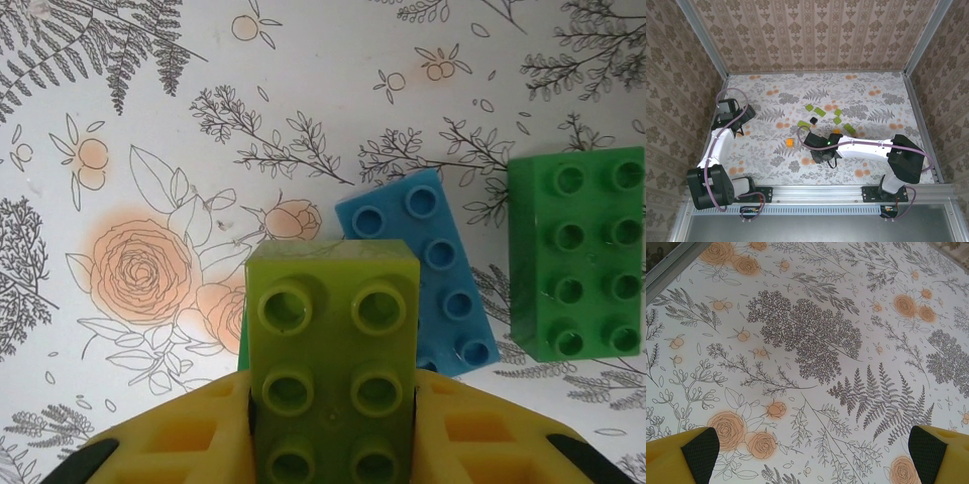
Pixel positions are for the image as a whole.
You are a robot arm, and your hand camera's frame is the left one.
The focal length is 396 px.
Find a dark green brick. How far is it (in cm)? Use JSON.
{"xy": [577, 264], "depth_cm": 11.6}
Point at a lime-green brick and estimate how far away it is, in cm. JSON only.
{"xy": [333, 311], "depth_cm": 7.1}
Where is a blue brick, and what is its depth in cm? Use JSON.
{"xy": [430, 272], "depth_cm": 11.6}
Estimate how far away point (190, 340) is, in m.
0.14
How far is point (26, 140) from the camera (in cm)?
13.5
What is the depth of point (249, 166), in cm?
13.4
